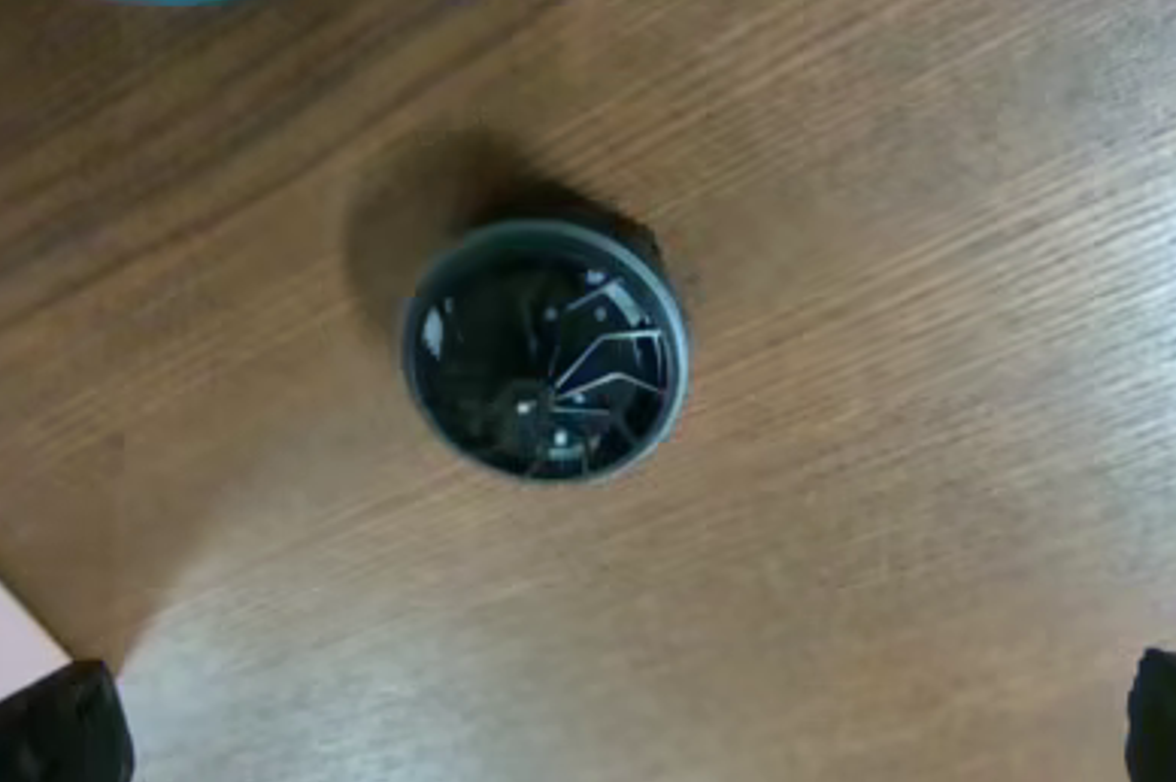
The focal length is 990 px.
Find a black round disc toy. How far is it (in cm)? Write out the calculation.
Location: (544, 340)
Opposite edges: (404, 351), (686, 351)
Apparent size = 686 - 404 = 282 px
Real size ≈ 5.1 cm
Distance = focal length × real size / apparent size = 990 × 5.1 / 282 = 17.9 cm
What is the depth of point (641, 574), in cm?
22.3
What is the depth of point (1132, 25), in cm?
16.2
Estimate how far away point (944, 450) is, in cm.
20.1
